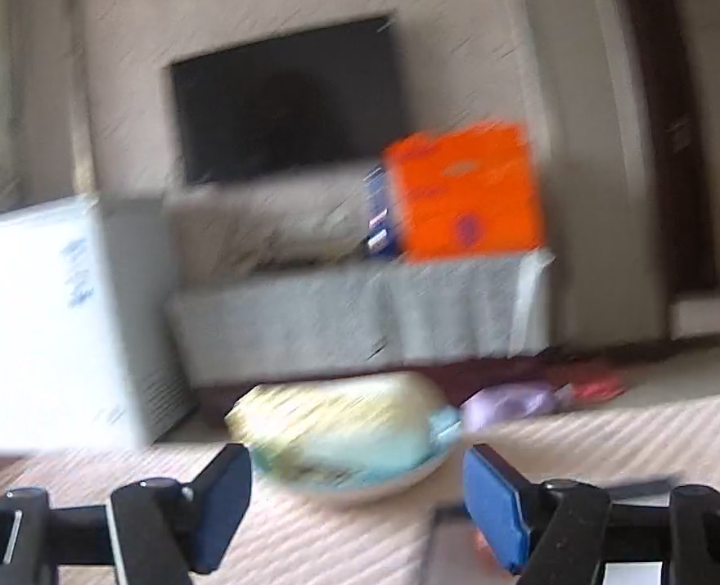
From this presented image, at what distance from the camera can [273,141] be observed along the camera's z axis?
86.53 inches

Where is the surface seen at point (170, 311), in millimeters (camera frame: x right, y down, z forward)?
(-702, 67, 2177)

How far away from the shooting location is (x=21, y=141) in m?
2.425

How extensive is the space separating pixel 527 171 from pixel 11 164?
7.128 ft

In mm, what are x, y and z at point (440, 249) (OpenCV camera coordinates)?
(246, -130, 1840)

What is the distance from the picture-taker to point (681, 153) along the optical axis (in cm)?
309.2

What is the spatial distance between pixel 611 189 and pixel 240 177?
1.378m

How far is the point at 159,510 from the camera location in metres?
0.082

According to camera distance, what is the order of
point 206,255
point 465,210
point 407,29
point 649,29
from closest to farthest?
point 465,210, point 407,29, point 206,255, point 649,29

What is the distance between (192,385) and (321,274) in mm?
730

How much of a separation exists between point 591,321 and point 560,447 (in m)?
1.735

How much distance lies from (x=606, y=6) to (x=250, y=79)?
1371 mm

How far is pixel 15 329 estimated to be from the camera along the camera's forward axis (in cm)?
187.1

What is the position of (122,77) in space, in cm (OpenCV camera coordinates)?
(-100.7, -92.0, 233.1)

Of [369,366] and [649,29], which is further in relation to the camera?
[649,29]

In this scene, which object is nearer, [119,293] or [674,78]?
[119,293]

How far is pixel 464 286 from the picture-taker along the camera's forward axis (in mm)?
1804

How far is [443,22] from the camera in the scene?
209.5 cm

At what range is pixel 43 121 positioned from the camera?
2.397 m

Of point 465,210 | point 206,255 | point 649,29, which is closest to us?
point 465,210

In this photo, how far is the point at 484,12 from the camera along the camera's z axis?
2.062 metres

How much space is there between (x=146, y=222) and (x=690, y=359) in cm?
212.5
